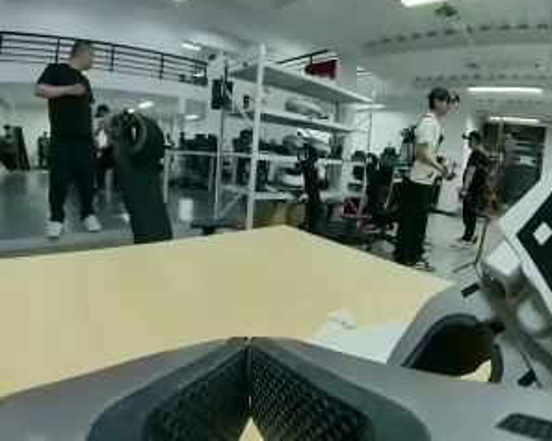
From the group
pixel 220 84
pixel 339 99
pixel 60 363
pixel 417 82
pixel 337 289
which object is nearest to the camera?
pixel 60 363

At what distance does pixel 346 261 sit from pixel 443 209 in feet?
21.401

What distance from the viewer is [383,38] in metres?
3.419

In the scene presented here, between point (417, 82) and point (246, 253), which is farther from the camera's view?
point (417, 82)

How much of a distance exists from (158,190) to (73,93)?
1377 mm

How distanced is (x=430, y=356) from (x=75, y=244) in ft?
7.756

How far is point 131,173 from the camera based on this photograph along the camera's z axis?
0.861 m

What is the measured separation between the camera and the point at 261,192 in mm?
2553

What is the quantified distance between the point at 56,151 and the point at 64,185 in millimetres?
276

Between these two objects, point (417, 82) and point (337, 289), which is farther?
point (417, 82)

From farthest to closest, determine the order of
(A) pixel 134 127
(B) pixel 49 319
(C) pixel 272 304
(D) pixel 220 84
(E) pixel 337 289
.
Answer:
(D) pixel 220 84, (A) pixel 134 127, (E) pixel 337 289, (C) pixel 272 304, (B) pixel 49 319

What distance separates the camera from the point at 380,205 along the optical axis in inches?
130.67

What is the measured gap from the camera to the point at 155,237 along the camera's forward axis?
3.383ft

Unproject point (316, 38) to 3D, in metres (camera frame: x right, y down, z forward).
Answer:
(0.567, -2.321, 3.197)

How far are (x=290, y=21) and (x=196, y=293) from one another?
339.5 cm

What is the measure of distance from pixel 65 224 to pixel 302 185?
2383 mm

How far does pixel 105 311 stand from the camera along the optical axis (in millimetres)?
437

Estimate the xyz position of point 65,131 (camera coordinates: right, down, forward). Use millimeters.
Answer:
(-1603, -676, 1746)

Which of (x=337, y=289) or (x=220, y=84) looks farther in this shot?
(x=220, y=84)

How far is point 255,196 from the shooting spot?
246.8cm

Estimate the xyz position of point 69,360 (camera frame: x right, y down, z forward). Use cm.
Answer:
(-27.8, 19.9, 30.9)

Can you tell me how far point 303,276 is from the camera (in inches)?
27.12

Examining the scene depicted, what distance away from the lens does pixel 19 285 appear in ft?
1.422
